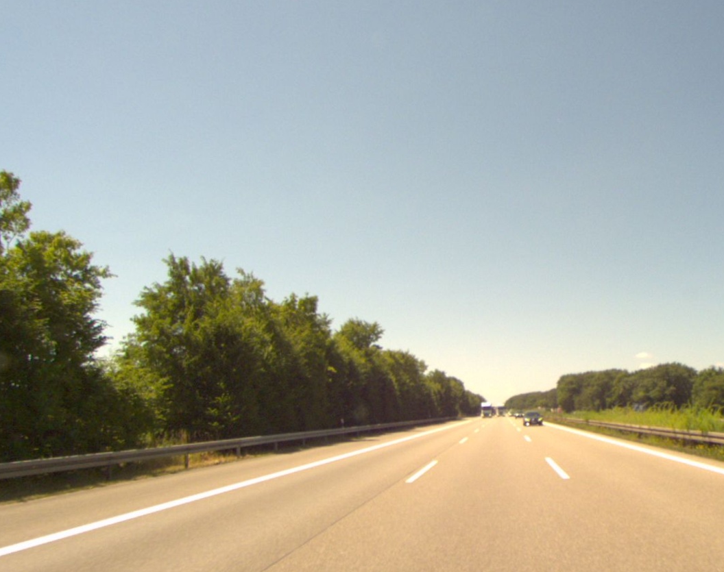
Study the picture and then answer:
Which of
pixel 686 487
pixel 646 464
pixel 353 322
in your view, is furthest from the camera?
pixel 353 322

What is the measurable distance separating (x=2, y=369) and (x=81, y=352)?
2821 mm

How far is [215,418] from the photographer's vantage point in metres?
27.1

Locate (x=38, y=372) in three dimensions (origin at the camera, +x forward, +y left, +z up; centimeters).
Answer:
(1834, 815, -245)

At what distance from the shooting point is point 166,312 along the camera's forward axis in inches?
1161

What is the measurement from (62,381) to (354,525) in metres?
12.7

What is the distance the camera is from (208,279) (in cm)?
3170

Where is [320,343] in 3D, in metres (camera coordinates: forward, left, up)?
(45.53, 2.53, -4.18)

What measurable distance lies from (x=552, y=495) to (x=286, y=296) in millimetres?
30696

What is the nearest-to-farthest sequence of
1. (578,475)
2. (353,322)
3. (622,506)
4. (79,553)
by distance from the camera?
1. (79,553)
2. (622,506)
3. (578,475)
4. (353,322)

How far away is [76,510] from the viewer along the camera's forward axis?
12.5m

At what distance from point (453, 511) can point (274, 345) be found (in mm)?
24049

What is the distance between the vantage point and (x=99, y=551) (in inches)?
329

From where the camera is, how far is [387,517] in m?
9.45

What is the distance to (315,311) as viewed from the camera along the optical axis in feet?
134

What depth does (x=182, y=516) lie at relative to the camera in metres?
11.1

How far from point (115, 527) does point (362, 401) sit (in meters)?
39.4

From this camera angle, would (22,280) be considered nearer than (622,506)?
No

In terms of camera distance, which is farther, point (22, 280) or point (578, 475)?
point (22, 280)

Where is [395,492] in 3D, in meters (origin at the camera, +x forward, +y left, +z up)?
(12.38, -0.71, -4.19)

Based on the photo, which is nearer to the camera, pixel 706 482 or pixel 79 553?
pixel 79 553

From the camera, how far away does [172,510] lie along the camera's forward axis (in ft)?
38.6

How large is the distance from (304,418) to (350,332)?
22.1m
